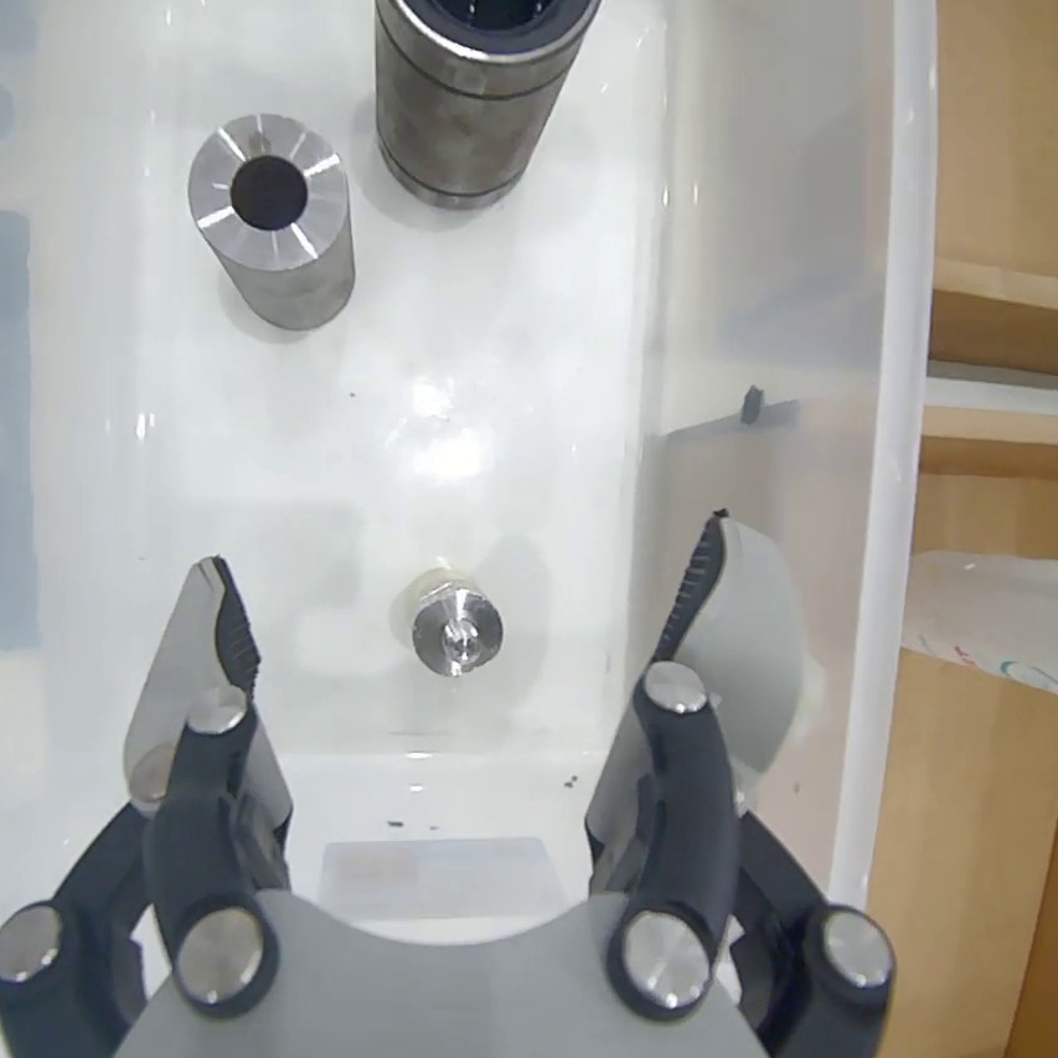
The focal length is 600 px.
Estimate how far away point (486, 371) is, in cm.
20.1
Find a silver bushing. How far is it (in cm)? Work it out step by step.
Position in the image: (271, 217)
Opposite edges: (197, 228), (349, 216)
Apparent size = √((349 − 197)² + (228 − 216)²) = 152 px
Physical size ≈ 3.6 cm
Depth = focal length × physical size ÷ apparent size = 600 × 3.6 ÷ 152 = 14.2 cm
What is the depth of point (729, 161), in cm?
17.2
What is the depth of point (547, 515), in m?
0.208
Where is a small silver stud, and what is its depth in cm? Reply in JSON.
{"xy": [458, 634], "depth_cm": 15.6}
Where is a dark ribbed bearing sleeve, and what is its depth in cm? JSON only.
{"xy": [470, 56], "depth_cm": 12.5}
